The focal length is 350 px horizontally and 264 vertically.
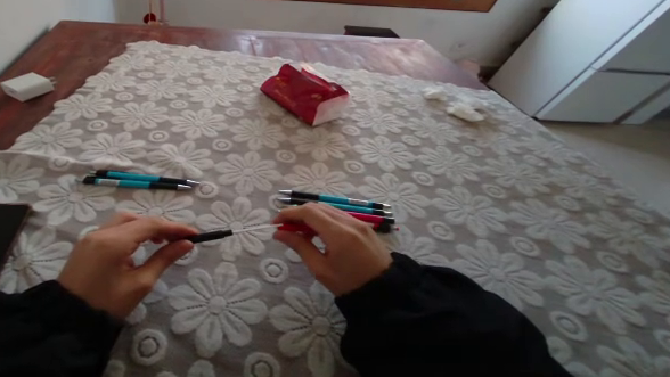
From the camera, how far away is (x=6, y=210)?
32.9 centimetres

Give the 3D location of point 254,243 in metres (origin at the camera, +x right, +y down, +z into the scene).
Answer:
(-0.089, 0.077, 0.407)

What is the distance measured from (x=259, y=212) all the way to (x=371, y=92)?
1.368 ft

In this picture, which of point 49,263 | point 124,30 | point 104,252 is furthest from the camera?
point 124,30

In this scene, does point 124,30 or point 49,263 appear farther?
point 124,30

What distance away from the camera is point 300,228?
36.1cm

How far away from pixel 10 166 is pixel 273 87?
1.376 ft

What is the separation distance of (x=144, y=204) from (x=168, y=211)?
0.105 ft

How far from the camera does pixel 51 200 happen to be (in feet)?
1.180

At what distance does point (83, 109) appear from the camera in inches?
18.07

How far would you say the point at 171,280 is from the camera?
1.166ft

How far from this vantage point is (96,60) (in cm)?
55.4

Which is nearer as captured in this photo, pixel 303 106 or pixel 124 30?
pixel 303 106

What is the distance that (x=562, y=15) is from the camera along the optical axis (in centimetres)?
187.6

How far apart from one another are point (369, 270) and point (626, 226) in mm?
422

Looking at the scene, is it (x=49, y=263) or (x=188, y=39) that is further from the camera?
(x=188, y=39)

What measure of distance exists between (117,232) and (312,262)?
0.174 meters

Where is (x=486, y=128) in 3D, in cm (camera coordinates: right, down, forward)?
(26.1, -14.6, 69.6)

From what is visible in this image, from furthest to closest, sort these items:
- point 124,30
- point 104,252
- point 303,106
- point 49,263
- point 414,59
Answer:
1. point 414,59
2. point 124,30
3. point 303,106
4. point 49,263
5. point 104,252

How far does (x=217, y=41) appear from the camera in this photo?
709 millimetres

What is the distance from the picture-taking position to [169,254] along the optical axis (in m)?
0.323

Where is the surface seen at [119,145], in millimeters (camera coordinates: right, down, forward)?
(-294, -69, 436)

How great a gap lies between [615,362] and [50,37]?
1.031m
